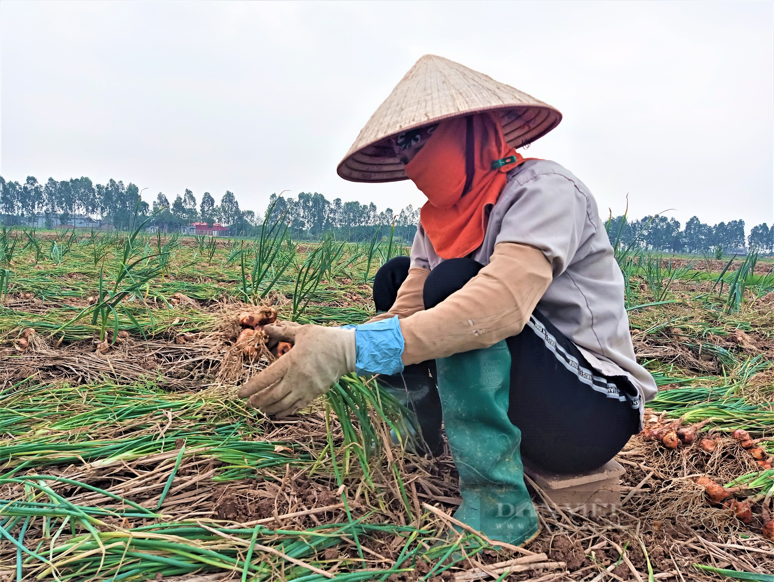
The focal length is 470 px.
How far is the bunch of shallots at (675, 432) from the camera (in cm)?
152.1
